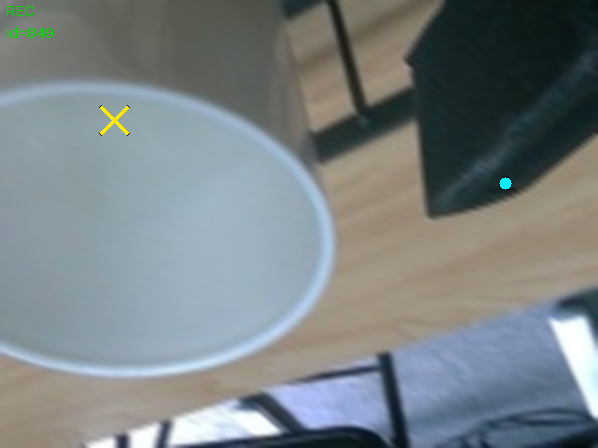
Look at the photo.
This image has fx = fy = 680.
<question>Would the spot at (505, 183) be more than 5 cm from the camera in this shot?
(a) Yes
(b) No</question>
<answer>a</answer>
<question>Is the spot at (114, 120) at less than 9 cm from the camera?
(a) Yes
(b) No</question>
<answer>b</answer>
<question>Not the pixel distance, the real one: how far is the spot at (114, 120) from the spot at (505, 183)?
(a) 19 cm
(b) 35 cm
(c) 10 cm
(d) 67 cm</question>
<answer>c</answer>
